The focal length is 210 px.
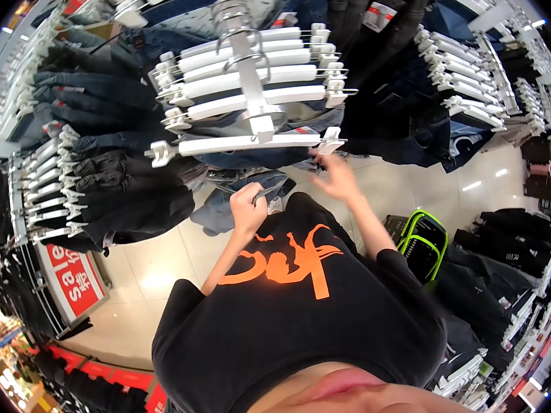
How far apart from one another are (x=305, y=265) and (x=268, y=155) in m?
0.343

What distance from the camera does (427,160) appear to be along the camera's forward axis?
0.613 meters

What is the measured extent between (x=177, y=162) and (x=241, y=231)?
0.559 metres

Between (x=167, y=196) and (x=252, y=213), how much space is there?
16.40 inches

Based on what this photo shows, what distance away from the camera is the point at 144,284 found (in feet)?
5.574

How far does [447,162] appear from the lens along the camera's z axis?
47.7 cm

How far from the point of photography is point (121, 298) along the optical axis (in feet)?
5.748

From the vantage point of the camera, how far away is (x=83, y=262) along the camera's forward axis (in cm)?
124.5

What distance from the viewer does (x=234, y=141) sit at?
11.15 inches

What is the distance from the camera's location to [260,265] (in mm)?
305

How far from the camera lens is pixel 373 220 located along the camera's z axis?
1.317 feet

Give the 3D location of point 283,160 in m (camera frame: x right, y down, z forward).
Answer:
(0.023, -0.126, 0.577)

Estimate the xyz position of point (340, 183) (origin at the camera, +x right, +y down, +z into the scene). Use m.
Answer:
(0.131, -0.046, 0.414)

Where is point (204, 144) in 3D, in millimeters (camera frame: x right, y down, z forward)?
(-96, -84, 271)

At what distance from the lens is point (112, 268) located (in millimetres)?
1583

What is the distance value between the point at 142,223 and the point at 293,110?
471mm
